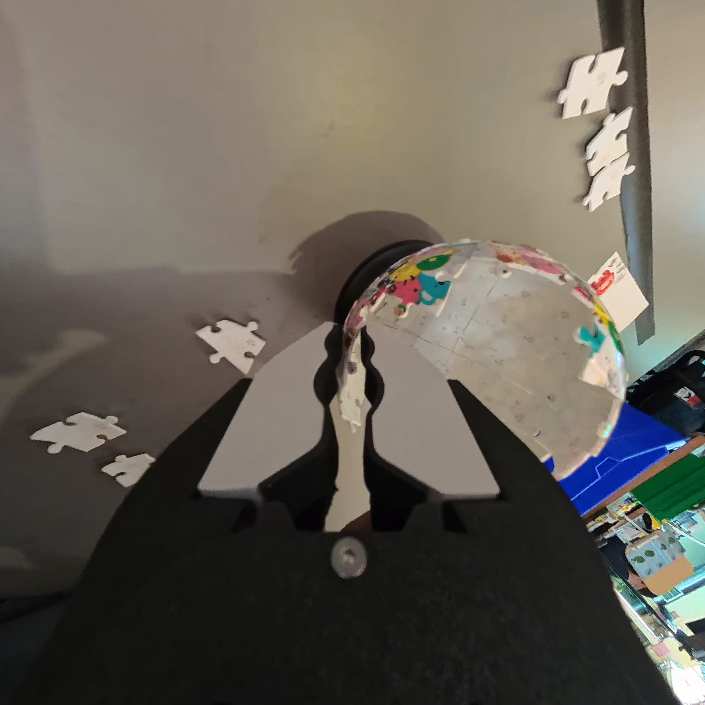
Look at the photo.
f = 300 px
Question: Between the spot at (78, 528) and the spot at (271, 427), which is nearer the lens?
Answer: the spot at (271, 427)

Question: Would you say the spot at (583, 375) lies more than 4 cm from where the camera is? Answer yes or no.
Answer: yes

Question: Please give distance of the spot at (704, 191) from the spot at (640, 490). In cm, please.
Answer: about 146.7 cm

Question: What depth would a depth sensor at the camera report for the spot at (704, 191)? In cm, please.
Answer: about 25.2 cm

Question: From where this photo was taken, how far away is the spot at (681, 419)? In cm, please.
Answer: about 151.6 cm

